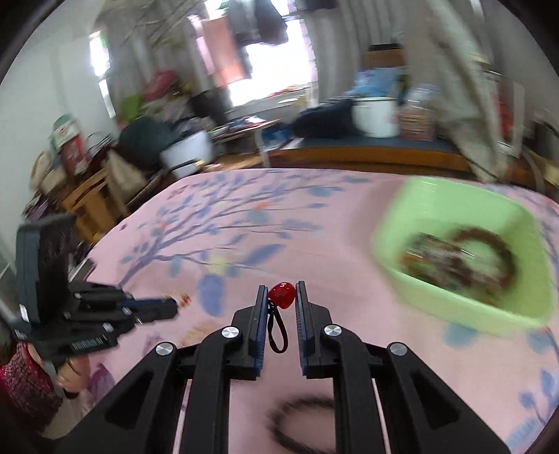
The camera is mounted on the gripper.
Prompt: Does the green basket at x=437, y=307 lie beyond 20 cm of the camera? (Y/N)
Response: N

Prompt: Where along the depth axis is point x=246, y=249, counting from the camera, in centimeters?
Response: About 27.8 cm from the camera.

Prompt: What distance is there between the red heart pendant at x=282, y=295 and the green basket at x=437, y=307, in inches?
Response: 4.7 in or so.

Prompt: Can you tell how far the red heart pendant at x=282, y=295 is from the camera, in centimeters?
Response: Roughly 11.1 cm from the viewpoint.

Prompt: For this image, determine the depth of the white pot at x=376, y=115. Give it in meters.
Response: Estimated at 0.356 m.

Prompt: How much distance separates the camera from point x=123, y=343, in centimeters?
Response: That's 19.5 cm.

